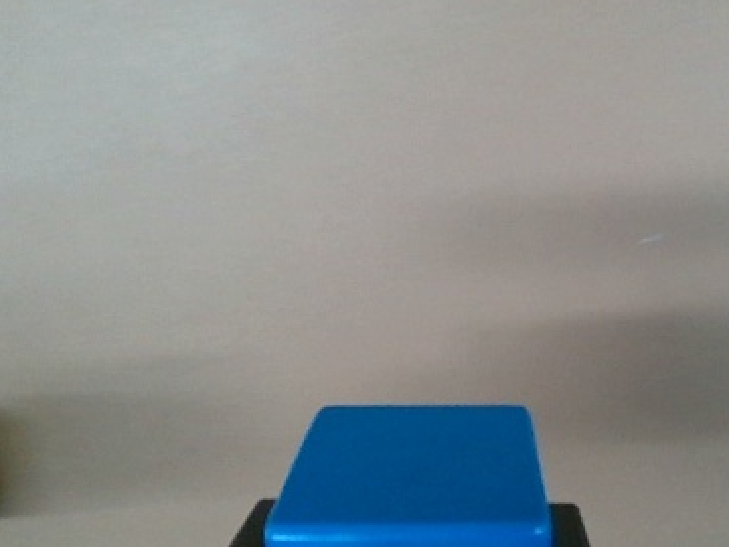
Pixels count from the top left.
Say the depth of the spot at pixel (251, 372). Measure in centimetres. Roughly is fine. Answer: 37 cm
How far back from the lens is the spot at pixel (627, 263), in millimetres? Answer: 339 mm
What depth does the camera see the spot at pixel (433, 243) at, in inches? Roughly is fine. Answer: 14 in
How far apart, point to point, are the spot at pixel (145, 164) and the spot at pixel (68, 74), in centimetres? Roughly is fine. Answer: 5 cm
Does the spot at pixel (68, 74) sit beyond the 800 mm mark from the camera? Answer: No
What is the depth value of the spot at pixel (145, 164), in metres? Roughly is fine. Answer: 0.36 m
